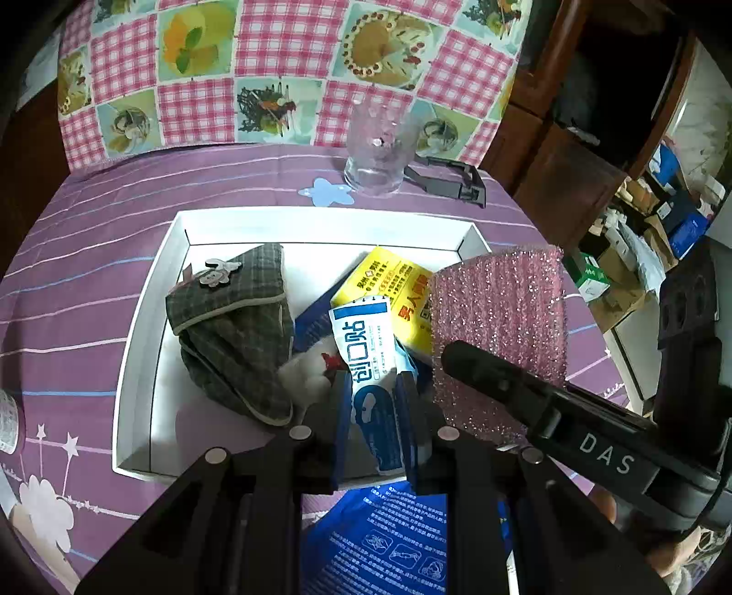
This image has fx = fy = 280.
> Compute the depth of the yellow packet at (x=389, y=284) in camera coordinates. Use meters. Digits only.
0.190
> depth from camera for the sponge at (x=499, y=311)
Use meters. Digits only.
0.128
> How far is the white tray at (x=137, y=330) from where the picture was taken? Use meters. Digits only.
0.125
